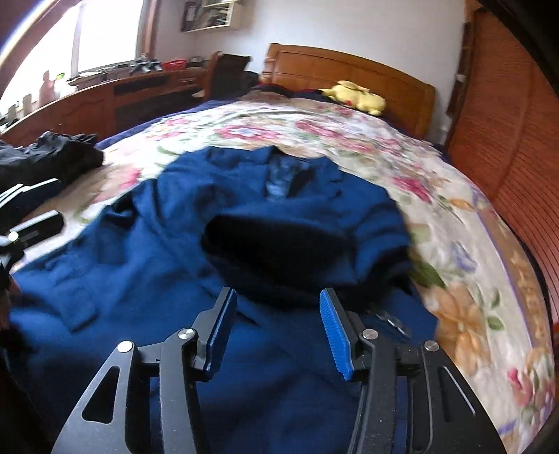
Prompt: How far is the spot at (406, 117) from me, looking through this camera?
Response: 1257 millimeters.

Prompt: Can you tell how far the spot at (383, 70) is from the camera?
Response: 1133 millimeters.

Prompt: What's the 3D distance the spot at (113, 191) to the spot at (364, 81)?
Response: 1750 millimeters.

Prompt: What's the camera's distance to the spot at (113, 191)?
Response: 322 millimeters.

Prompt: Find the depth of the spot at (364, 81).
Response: 1229 millimeters.

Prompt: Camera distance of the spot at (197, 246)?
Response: 235 millimeters.

